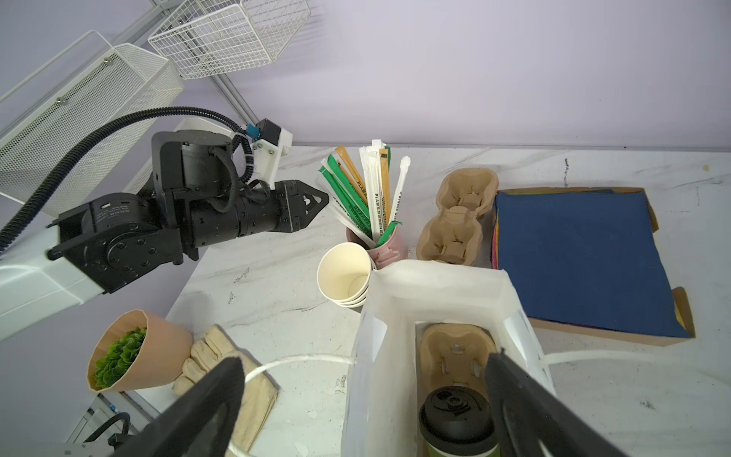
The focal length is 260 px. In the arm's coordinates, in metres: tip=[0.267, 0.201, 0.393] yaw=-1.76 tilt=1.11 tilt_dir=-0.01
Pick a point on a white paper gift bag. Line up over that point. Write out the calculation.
White paper gift bag: pixel (435, 273)
Spot straight below the gripper: (436, 403)
Error right in the picture ≈ 0.027 m
Error up in the picture ≈ 0.084 m
Picture right, in the arm's axes = (cos(yaw), sin(yaw)) = (cos(-1.76), sin(-1.76)) = (-0.188, -0.982)
Picture up, in the arm's axes = (-sin(yaw), cos(yaw)) = (0.982, -0.188)
Move = error right × picture right + error up × picture up = 0.027 × (-0.188, -0.982) + 0.084 × (0.982, -0.188) = (0.077, -0.042) m
Target = tip + move = (0.267, 0.201) + (0.077, -0.042) = (0.344, 0.159) m
Distance to move = √(0.077² + (-0.042)²) = 0.088 m
Already lined up (within 0.02 m)? 0.088 ≥ 0.02, so no
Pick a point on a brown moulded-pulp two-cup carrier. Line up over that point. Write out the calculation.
Brown moulded-pulp two-cup carrier: pixel (455, 352)
Spot straight below the gripper: (436, 403)
Error right in the picture ≈ 0.029 m
Error up in the picture ≈ 0.066 m
Picture right, in the arm's axes = (cos(yaw), sin(yaw)) = (cos(-1.76), sin(-1.76)) = (-0.188, -0.982)
Picture up, in the arm's axes = (-sin(yaw), cos(yaw)) = (0.982, -0.188)
Move = error right × picture right + error up × picture up = 0.029 × (-0.188, -0.982) + 0.066 × (0.982, -0.188) = (0.059, -0.041) m
Target = tip + move = (0.267, 0.201) + (0.059, -0.041) = (0.326, 0.160) m
Distance to move = √(0.059² + (-0.041)²) = 0.072 m
Already lined up (within 0.02 m)? 0.072 ≥ 0.02, so no
